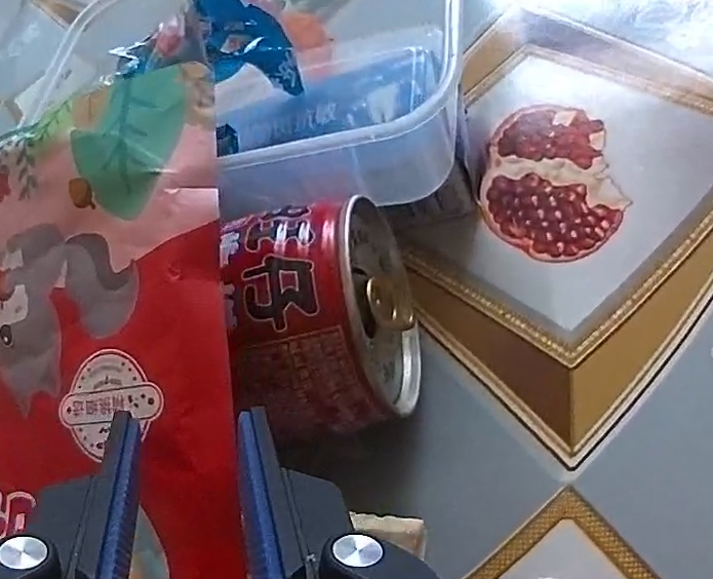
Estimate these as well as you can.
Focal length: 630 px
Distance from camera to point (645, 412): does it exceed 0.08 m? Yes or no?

Yes

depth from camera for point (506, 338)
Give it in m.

0.186 m

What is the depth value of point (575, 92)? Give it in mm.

214 mm

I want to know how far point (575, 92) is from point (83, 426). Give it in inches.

7.6 in

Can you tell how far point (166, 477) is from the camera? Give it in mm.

121 mm

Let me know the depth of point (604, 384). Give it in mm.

167 mm

